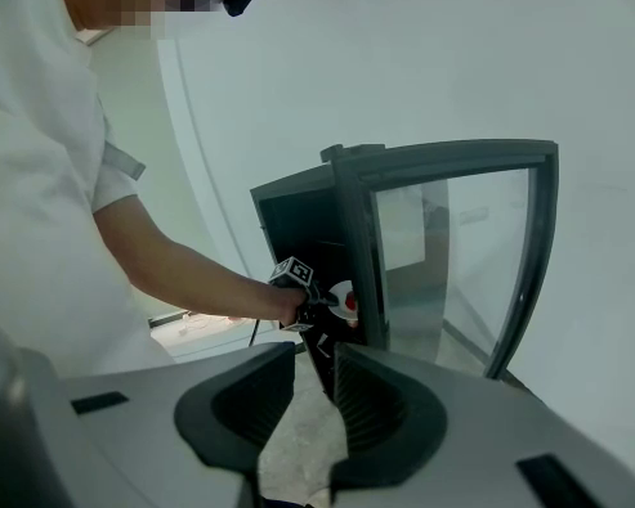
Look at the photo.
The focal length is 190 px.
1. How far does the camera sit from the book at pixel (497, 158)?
No book in view, so I can't say.
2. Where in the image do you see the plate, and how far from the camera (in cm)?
(347, 297), 55.5 cm
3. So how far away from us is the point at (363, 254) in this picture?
around 20.6 cm
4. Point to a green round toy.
I don't see a green round toy.
